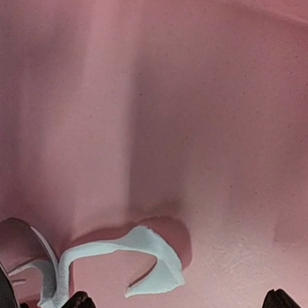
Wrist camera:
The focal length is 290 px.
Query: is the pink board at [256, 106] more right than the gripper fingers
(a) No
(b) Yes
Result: (b) Yes
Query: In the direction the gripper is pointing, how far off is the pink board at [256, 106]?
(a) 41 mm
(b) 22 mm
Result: (a) 41 mm
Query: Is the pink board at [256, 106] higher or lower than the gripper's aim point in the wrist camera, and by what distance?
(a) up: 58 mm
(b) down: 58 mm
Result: (a) up: 58 mm
